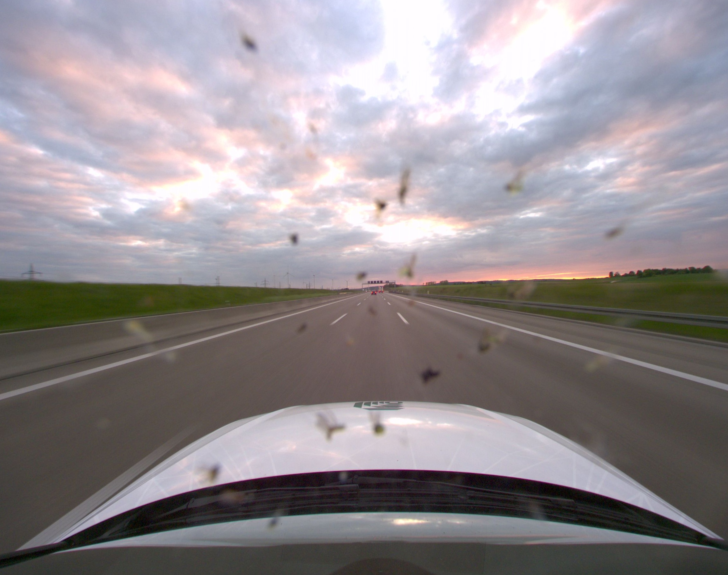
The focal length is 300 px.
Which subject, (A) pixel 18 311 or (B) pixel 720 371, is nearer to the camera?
(B) pixel 720 371

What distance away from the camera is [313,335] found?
10412mm

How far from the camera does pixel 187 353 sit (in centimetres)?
764

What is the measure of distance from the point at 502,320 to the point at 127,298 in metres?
42.5

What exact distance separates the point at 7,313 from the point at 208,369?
31.0m

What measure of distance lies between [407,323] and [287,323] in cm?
569

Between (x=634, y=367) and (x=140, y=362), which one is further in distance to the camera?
(x=140, y=362)

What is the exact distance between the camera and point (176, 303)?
4392 cm

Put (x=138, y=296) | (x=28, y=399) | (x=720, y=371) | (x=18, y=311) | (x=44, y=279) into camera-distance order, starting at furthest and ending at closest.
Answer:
1. (x=138, y=296)
2. (x=44, y=279)
3. (x=18, y=311)
4. (x=720, y=371)
5. (x=28, y=399)

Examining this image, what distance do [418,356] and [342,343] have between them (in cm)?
260

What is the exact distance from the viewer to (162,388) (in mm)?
4906

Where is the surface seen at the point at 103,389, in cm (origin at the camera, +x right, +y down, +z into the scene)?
(-417, 161, 497)

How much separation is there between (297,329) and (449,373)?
8017 mm

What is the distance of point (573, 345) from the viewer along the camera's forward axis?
7.57 m

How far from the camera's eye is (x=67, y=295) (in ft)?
103

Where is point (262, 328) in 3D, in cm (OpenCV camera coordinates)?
(-424, 170, 1281)

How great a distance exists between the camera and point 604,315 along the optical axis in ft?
39.7

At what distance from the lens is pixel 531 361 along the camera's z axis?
5.95 metres

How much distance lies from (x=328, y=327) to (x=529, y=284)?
19351 mm

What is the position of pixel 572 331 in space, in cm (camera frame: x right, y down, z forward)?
(717, 148, 1001)

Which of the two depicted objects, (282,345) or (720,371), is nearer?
(720,371)

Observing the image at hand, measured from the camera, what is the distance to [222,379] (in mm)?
5313

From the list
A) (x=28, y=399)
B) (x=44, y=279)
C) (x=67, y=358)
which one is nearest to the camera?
(x=28, y=399)
